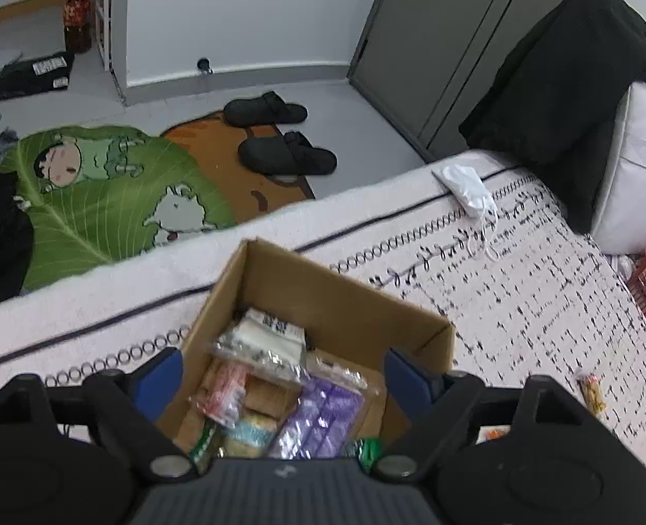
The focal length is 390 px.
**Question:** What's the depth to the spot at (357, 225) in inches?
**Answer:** 16 in.

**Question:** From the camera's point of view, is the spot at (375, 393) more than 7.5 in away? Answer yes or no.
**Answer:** Yes.

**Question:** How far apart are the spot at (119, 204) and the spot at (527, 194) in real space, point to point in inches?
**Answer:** 35 in.

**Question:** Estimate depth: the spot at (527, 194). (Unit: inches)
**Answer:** 21 in.

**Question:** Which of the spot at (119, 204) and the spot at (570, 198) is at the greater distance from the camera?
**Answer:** The spot at (119, 204).

